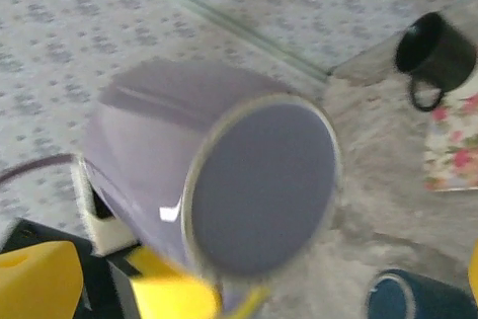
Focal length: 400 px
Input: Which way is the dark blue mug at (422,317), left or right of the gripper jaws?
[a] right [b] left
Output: [a] right
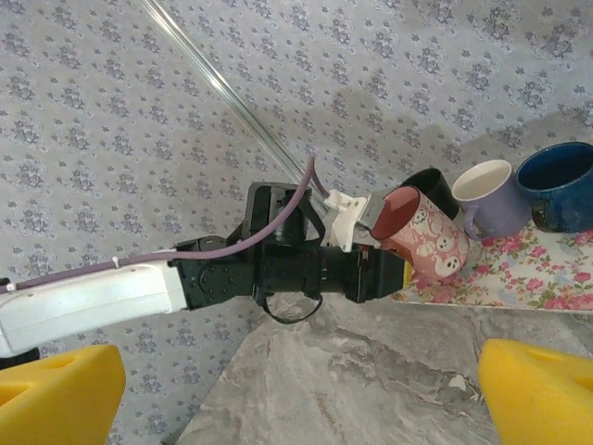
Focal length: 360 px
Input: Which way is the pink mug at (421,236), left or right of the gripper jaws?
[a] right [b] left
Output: [a] right
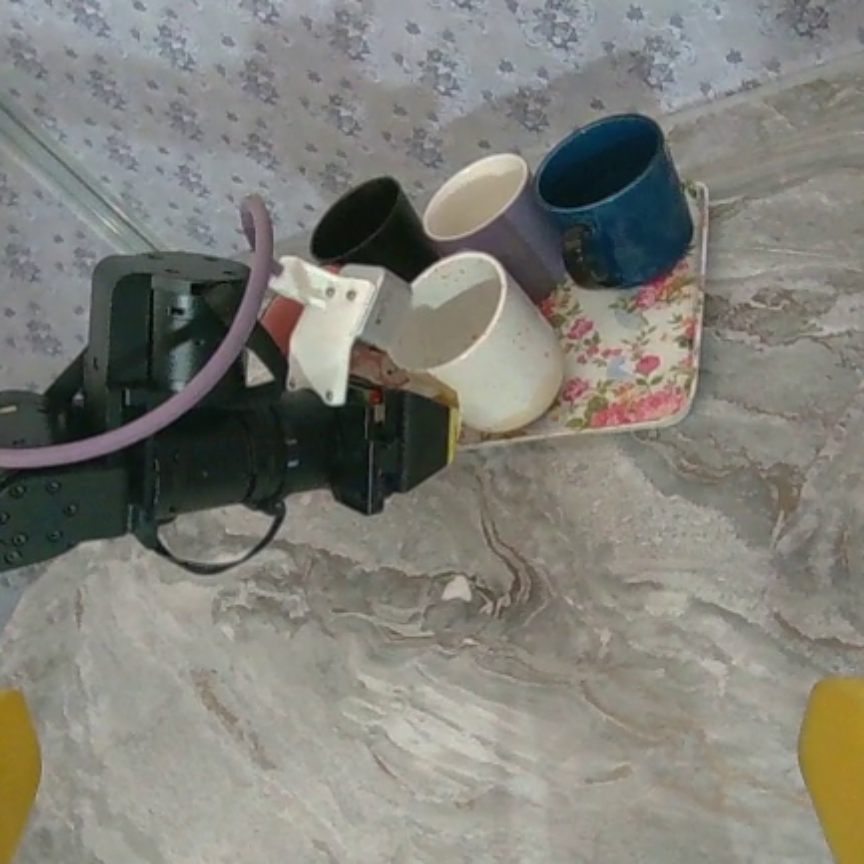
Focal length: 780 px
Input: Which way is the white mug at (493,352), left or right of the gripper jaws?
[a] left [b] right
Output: [b] right
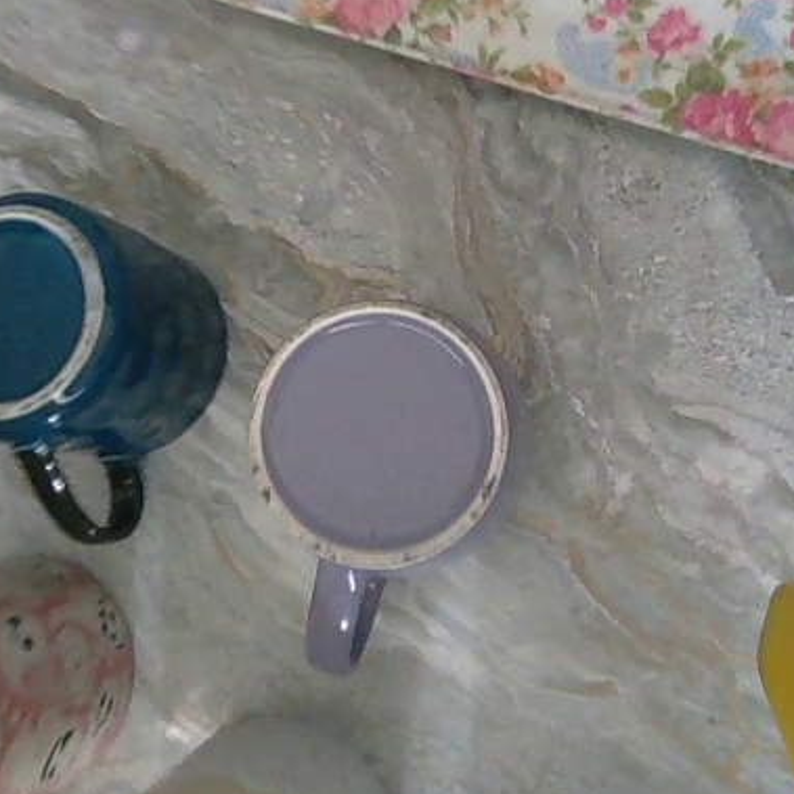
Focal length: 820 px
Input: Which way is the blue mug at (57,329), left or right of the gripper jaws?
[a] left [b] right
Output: [a] left
